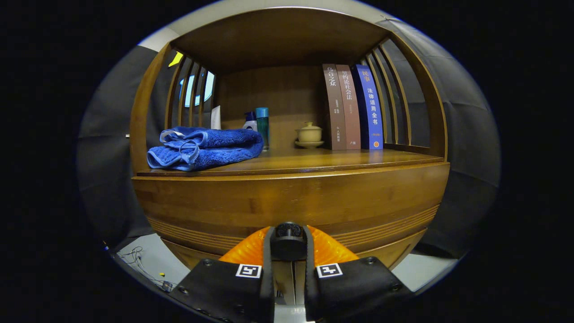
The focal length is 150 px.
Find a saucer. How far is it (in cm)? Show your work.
Location: (309, 145)
Opposite edges: (296, 144), (321, 144)
Size in pixels = 321 - 296 = 25 px
Real size ≈ 7.0 cm
Depth = focal length * real size / size in pixels = 150 * 7.0 / 25 = 42.0 cm
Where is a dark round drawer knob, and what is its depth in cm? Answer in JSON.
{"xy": [289, 242], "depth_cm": 10.4}
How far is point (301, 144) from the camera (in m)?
0.402
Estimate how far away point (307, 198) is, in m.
0.141
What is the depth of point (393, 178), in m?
0.140
